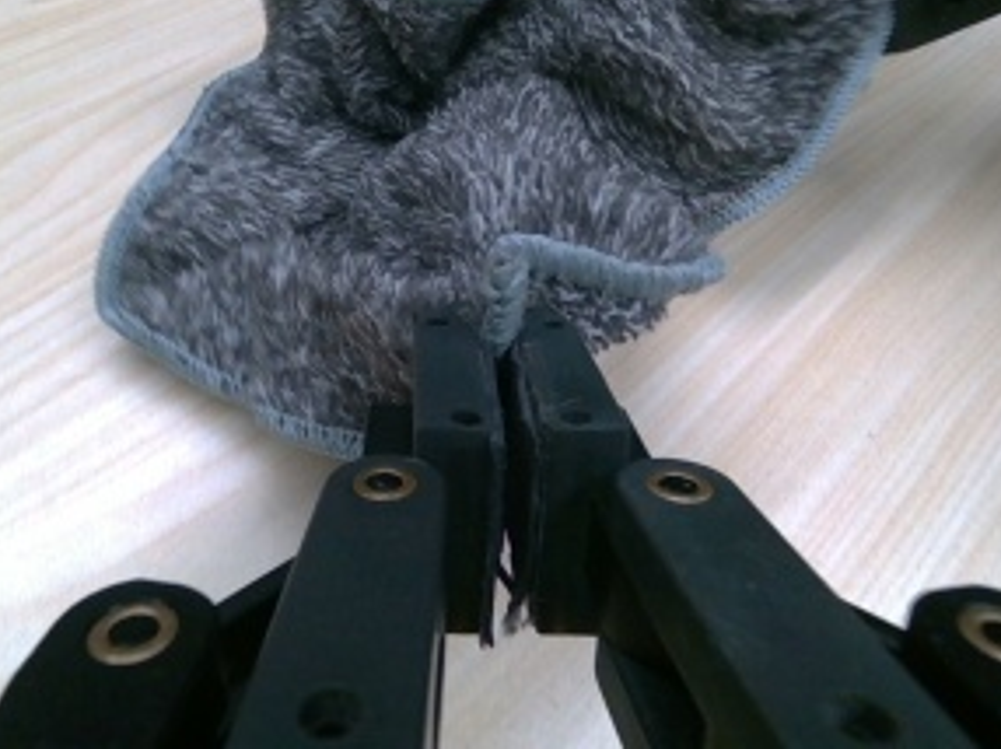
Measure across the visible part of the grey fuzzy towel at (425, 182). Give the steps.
Actual span: about 15.5 cm
Endpoints: (141, 182), (789, 182)
Span in pixels = 789 - 141 = 648 px
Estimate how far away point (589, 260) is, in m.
0.123
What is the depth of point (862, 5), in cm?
17.5
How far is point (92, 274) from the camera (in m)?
0.191
